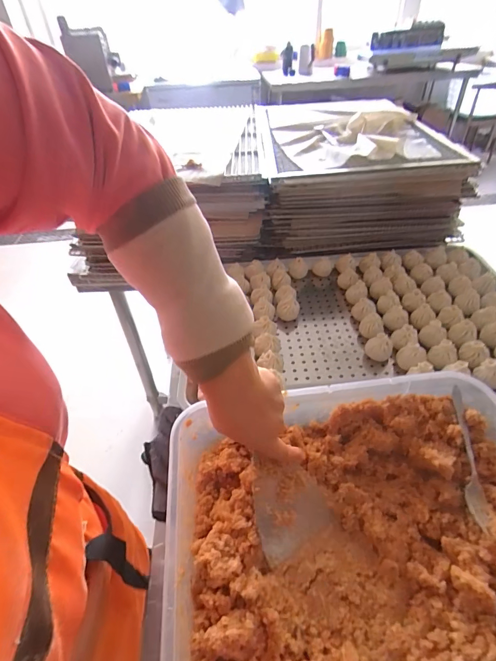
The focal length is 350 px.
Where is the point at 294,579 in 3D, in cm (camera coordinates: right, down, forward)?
(4.6, 24.3, 34.0)

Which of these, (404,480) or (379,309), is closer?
(404,480)

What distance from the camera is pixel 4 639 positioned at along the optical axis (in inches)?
5.78

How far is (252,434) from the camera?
333mm

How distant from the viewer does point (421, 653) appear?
308 mm

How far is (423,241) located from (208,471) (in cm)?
68.8

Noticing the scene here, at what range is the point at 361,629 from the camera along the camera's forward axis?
32.4 cm

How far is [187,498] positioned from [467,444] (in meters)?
0.322

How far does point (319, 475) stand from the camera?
0.411 metres

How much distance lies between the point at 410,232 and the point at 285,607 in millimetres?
734

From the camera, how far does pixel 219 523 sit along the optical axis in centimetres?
35.7

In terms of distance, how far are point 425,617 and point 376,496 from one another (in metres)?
0.112

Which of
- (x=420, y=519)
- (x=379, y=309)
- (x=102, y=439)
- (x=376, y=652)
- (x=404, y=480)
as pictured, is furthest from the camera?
(x=102, y=439)

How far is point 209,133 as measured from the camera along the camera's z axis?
3.839 ft

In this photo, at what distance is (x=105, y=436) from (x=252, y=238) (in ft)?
3.259

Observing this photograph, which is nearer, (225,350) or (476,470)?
(225,350)

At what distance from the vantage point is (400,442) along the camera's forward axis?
426 mm

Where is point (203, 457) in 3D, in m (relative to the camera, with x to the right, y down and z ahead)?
(-0.057, 0.161, 0.444)

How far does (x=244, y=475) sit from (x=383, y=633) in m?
0.189

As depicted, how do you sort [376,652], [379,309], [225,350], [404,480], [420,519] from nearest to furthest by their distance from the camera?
[225,350] < [376,652] < [420,519] < [404,480] < [379,309]

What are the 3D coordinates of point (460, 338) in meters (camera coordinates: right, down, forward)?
(0.339, 0.013, 0.556)

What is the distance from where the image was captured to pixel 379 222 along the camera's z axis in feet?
2.504

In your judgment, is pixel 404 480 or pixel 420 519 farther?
pixel 404 480
